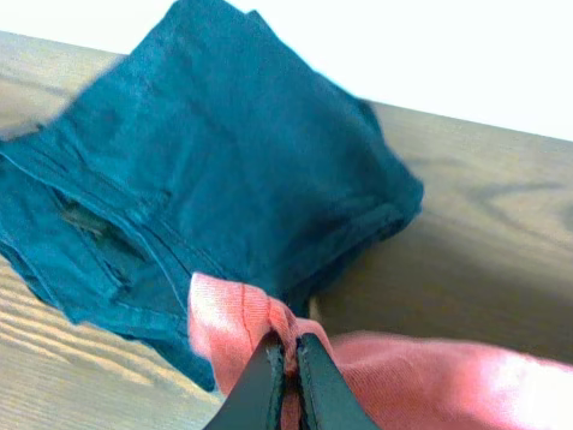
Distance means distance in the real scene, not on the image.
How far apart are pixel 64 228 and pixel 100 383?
0.149 metres

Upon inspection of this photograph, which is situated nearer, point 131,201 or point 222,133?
point 131,201

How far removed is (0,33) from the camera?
0.501 meters

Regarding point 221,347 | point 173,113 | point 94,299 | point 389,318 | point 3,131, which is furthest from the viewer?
point 3,131

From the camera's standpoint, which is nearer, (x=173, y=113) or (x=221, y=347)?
(x=221, y=347)

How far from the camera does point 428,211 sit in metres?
0.396

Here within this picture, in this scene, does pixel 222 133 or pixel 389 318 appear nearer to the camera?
pixel 222 133

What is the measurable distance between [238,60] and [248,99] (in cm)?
3.7

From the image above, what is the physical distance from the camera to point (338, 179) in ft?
0.973

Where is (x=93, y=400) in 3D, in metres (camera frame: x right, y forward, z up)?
(-0.162, 0.325, -0.155)

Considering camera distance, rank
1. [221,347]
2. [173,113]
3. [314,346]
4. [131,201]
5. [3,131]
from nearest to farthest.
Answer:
[314,346]
[221,347]
[131,201]
[173,113]
[3,131]

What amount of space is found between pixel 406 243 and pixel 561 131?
23.1 centimetres

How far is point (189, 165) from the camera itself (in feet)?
0.988

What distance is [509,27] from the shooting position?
334mm

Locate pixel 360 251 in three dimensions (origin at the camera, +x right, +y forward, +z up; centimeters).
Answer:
(5.5, 28.6, -2.7)

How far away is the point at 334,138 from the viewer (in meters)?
0.312

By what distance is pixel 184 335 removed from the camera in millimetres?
267

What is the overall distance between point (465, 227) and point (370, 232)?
0.161 metres

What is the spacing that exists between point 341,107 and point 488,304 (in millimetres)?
225

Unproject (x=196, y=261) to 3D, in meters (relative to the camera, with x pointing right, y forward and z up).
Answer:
(-0.059, 0.256, -0.030)

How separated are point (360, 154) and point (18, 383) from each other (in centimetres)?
34.4

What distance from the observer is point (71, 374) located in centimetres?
33.3

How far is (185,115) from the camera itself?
317 mm
